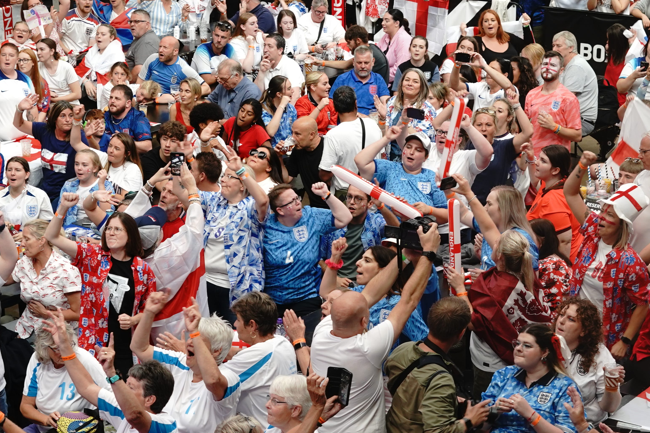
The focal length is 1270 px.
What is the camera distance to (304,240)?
7.96 m

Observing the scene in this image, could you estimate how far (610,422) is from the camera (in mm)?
6677

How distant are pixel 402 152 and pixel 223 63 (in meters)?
2.54

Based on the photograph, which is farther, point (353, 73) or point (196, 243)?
point (353, 73)

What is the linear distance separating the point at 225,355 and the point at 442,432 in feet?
3.57

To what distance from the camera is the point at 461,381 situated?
670 centimetres

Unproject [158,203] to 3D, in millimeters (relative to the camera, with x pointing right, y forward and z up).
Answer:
(-1069, 8180, 84)

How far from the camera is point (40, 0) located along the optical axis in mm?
13669

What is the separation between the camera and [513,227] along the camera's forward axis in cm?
768

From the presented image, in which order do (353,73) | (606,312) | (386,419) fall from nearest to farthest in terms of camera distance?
(386,419) → (606,312) → (353,73)

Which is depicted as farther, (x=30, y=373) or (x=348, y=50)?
(x=348, y=50)

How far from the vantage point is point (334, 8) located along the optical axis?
13.8 metres

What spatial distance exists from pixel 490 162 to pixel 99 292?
302 centimetres

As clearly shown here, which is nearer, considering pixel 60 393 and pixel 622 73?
pixel 60 393

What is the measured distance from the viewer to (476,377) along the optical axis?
7.43m

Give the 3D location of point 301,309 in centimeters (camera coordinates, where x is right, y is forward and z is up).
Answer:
(-15, 806, -59)

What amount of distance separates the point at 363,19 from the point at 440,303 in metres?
8.58

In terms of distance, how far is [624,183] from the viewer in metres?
8.12

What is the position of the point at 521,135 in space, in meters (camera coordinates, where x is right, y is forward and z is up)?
(1.48, 9.58, 0.61)

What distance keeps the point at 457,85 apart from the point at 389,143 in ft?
3.89

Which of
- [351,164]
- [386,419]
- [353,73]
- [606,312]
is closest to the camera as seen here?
[386,419]

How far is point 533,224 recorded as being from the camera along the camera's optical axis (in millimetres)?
7529

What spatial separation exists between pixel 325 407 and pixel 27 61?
6097 millimetres
